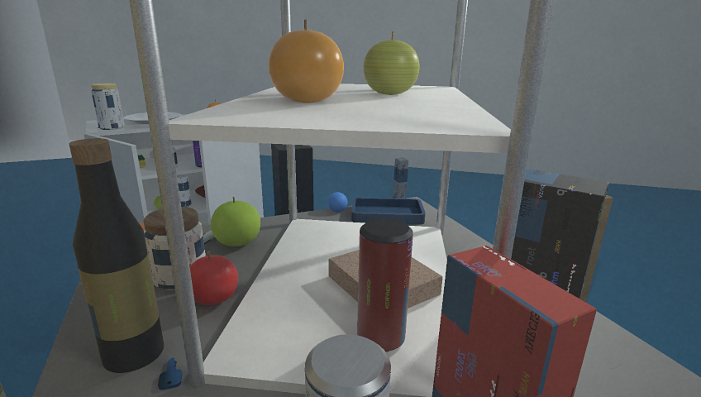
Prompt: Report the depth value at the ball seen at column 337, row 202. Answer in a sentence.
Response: In camera coordinates, the ball seen at column 337, row 202 has a depth of 79.7 centimetres.

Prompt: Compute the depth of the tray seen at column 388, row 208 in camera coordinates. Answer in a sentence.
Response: The tray seen at column 388, row 208 appears at a camera distance of 83.8 centimetres.

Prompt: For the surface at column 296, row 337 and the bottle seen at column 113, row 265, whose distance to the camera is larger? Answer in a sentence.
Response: Given the surface at column 296, row 337 and the bottle seen at column 113, row 265, the farther one from the lens is the surface at column 296, row 337.

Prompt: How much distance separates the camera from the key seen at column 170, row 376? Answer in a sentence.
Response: The z-distance from the camera to the key seen at column 170, row 376 is 40.5 centimetres.

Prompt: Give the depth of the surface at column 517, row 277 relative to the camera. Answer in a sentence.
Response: From the viewpoint of this photo, the surface at column 517, row 277 is 26.1 centimetres away.

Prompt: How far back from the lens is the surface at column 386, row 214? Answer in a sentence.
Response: From the look of it, the surface at column 386, row 214 is 76.3 centimetres from the camera.

